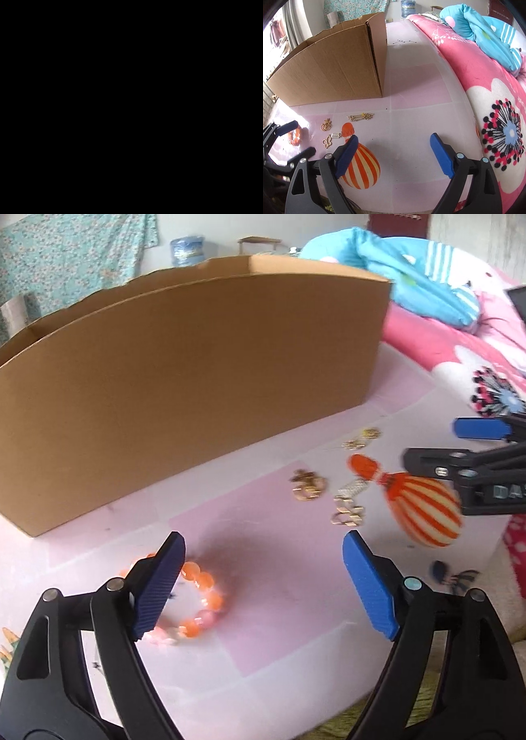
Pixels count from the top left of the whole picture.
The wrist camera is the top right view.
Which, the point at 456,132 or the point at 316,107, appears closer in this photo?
the point at 456,132

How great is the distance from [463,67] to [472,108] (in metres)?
0.100

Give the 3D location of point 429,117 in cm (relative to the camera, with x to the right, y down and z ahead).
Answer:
(4.9, 1.2, 13.4)

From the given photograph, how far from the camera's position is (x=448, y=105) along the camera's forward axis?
140 mm

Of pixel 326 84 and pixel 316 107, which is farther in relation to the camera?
pixel 316 107

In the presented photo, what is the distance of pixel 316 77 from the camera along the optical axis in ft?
0.344

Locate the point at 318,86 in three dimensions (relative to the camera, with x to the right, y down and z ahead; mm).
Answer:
(-116, -34, 122)

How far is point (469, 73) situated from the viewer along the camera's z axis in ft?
0.524

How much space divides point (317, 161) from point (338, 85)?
0.342 ft

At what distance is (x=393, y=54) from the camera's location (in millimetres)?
228

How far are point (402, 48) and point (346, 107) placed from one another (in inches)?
8.32

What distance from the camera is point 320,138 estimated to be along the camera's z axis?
126 mm

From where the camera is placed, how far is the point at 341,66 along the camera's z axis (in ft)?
0.320

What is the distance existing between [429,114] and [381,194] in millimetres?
123

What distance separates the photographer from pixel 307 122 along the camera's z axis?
14.3cm

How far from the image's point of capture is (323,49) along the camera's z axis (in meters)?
0.074

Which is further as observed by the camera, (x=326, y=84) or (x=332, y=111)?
(x=332, y=111)

